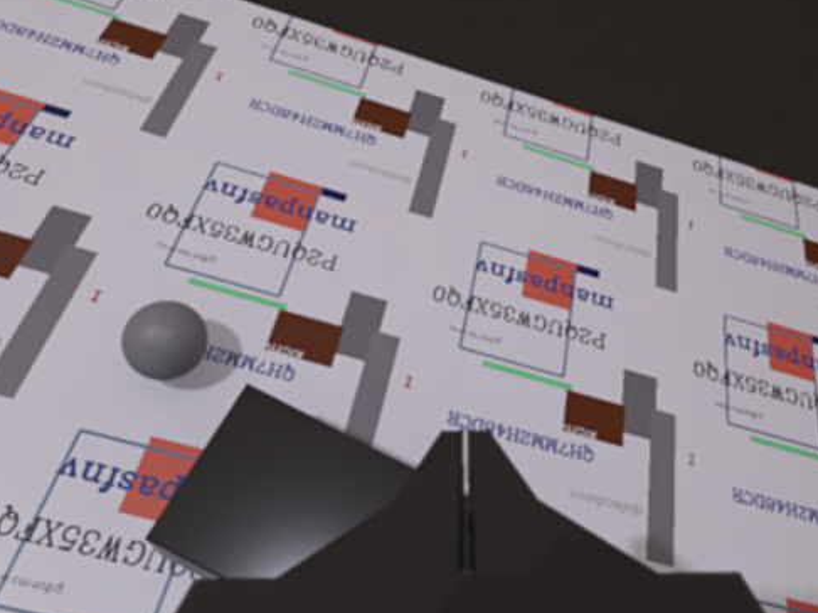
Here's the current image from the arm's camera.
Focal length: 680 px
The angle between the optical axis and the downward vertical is 28°.
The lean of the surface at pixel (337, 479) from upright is 90°.
